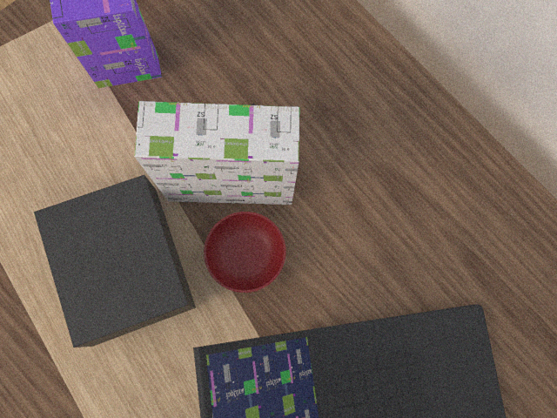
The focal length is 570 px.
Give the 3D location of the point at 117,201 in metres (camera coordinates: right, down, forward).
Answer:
(-0.195, -0.009, 0.701)

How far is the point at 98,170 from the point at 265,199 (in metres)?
0.233

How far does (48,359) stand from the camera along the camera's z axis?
28.89 inches

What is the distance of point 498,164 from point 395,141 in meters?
0.151

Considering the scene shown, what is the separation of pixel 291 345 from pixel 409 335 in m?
0.161

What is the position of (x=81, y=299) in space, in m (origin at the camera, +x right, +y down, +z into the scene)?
(-0.230, 0.105, 0.675)

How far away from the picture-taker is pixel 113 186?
70.5cm

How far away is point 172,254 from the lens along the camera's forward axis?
0.703 meters

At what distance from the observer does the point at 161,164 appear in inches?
23.90

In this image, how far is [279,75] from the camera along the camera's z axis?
823 millimetres

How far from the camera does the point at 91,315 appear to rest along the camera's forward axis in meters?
0.671

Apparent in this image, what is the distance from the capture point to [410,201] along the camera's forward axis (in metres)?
0.785

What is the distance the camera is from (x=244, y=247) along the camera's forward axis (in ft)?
2.504

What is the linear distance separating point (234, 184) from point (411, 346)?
311 mm

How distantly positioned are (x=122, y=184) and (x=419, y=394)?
45.9 centimetres

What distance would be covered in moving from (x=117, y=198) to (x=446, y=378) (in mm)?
474

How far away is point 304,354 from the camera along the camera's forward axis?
2.323 ft

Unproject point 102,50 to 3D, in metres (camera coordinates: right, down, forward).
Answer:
(-0.220, -0.197, 0.720)

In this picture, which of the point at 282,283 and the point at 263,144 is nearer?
the point at 263,144
